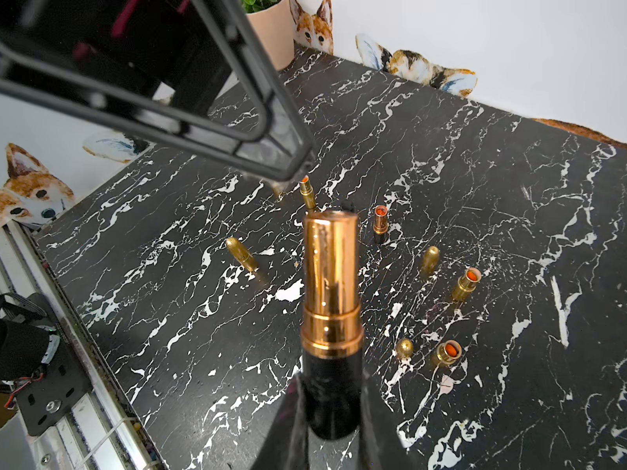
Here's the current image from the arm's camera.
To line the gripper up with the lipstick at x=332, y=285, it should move 0.1 inches to the left and 1.8 inches up.
